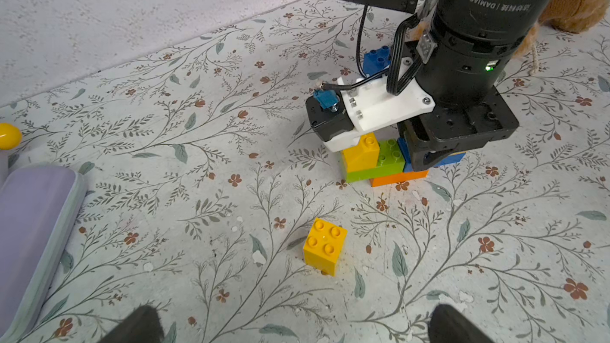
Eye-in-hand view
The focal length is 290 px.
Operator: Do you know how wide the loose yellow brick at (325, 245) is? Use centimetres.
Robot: 3.3cm
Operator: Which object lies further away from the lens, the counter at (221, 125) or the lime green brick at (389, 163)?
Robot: The counter
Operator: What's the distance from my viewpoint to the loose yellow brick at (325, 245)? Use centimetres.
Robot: 26.1cm
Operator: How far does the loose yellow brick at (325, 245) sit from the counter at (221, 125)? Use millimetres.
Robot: 225mm
